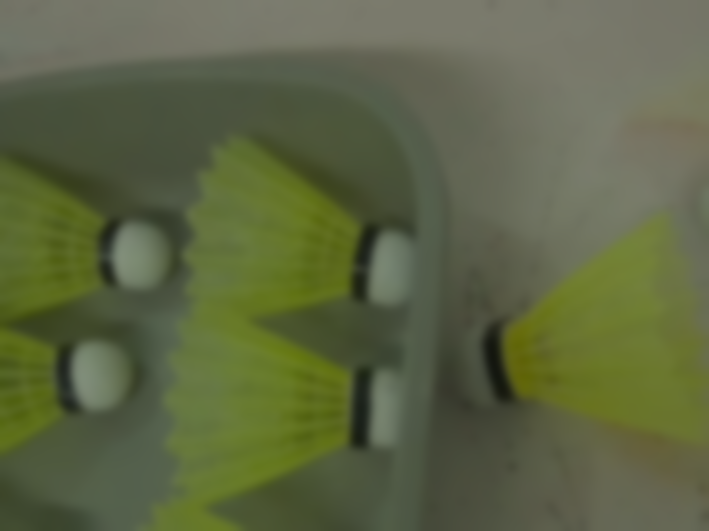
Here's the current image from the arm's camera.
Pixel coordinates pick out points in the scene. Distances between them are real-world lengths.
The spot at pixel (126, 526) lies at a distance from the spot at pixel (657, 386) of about 0.198 m.
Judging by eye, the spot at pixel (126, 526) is 0.264 m from the camera.
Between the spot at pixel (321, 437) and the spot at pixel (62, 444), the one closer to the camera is the spot at pixel (321, 437).
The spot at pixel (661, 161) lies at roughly 0.255 m from the camera.
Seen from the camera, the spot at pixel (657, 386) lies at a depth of 0.176 m.
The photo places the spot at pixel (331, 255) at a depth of 0.249 m.
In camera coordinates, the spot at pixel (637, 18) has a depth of 0.284 m.
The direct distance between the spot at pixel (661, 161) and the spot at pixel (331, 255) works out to 0.124 m.
